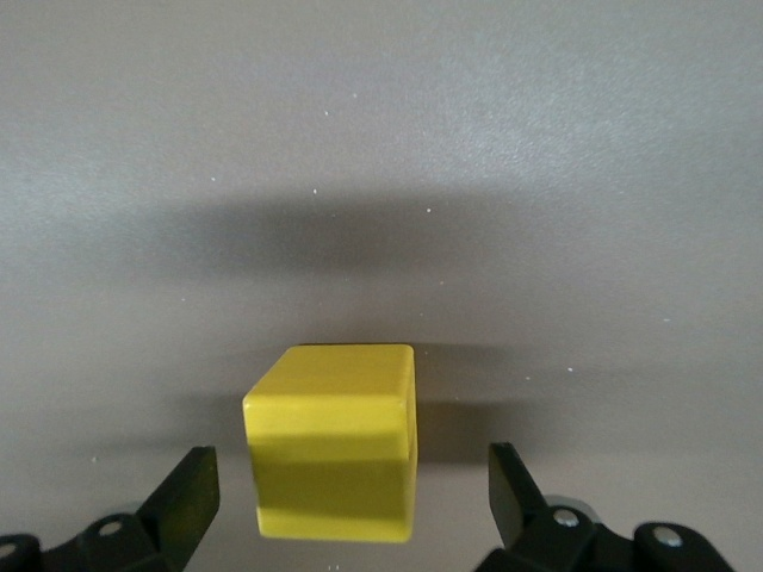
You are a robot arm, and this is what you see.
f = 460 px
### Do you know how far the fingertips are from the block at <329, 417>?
1.3 in

